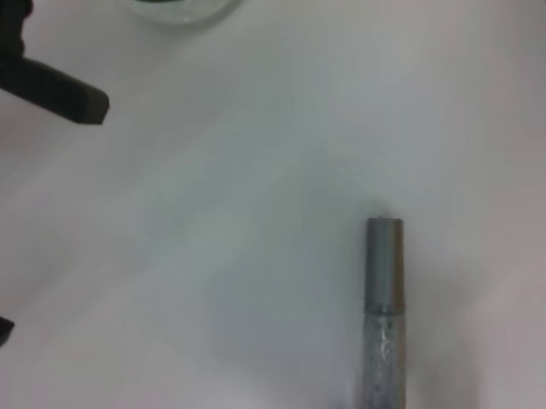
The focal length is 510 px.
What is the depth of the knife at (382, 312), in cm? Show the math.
Actual size ≈ 1.3 cm
Opposite edges: (365, 312), (405, 313)
Size in pixels = √((405 − 365)² + (313 − 312)²) = 40 px
Distance = focal length × actual size / size in pixels = 510 × 1.3 / 40 = 16.6 cm
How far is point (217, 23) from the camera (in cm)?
19.4
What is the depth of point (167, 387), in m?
0.19
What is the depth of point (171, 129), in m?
0.19
